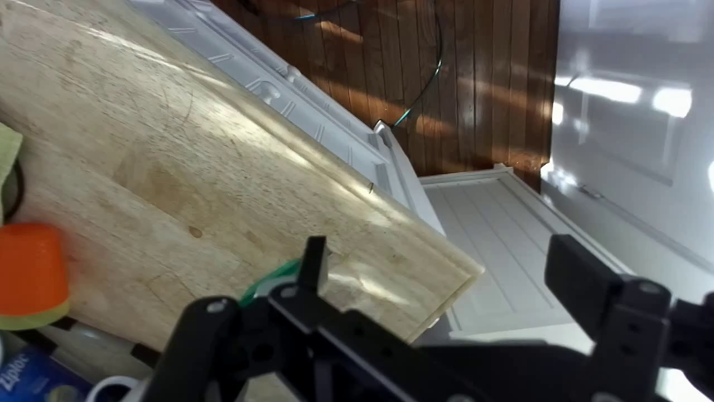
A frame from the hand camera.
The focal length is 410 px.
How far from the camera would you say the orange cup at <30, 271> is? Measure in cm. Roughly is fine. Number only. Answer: 44
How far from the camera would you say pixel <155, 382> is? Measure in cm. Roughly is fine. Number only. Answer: 8
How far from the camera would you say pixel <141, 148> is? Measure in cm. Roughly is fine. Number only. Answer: 45
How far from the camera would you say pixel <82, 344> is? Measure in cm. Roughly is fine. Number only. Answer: 55
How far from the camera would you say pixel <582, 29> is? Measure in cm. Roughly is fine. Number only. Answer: 117
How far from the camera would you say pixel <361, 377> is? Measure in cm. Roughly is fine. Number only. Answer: 8
